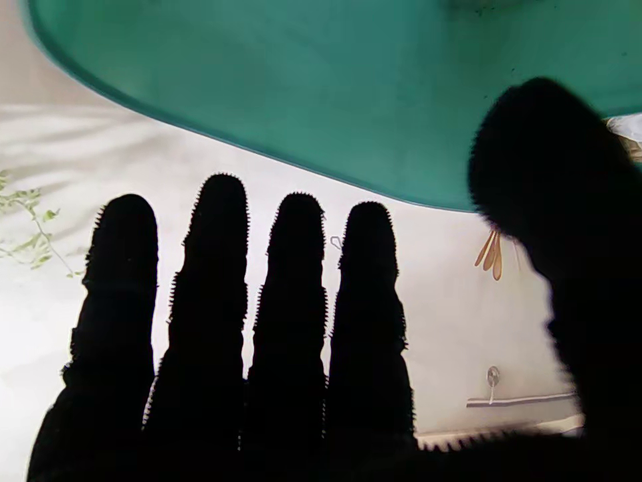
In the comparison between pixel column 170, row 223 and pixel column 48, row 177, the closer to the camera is pixel column 48, row 177.
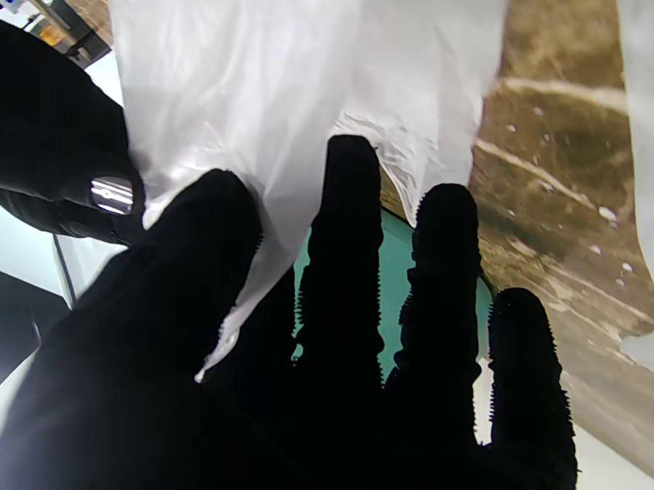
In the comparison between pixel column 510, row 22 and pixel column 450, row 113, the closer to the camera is pixel column 510, row 22.
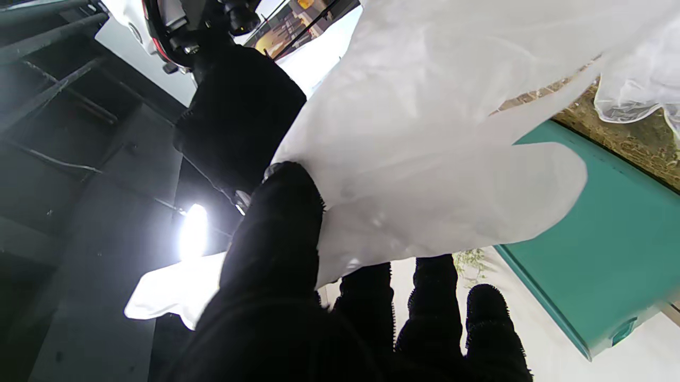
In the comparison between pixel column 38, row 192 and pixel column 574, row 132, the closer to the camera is pixel column 574, row 132.
